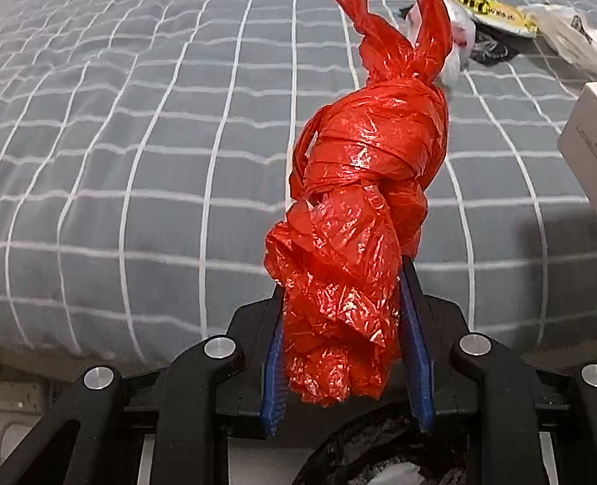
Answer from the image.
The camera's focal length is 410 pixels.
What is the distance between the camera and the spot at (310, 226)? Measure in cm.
~9.5 cm

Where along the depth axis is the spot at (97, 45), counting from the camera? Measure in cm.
~34.8 cm

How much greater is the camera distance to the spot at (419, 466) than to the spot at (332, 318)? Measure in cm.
~44.7 cm

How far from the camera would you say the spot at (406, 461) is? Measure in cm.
~54.5 cm

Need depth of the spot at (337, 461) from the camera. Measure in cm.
~41.7 cm

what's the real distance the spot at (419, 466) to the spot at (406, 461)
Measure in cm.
~2.2 cm

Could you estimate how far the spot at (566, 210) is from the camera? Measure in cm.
~20.9 cm

